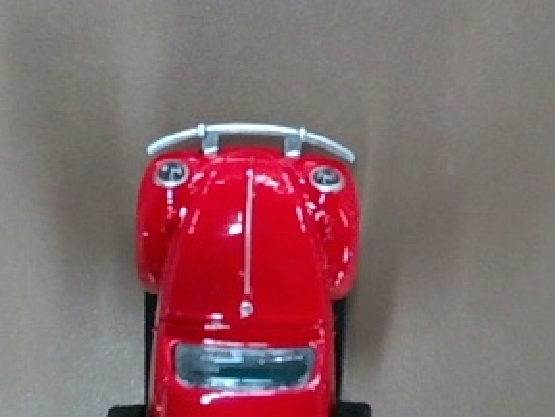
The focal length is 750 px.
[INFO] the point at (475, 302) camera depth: 17.3 centimeters.
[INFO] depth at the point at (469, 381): 17.8 centimeters.
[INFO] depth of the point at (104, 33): 15.8 centimeters.
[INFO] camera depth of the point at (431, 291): 17.3 centimeters.
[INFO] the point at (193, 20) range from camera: 15.7 centimeters.
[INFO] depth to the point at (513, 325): 17.5 centimeters.
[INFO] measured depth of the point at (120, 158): 16.5 centimeters.
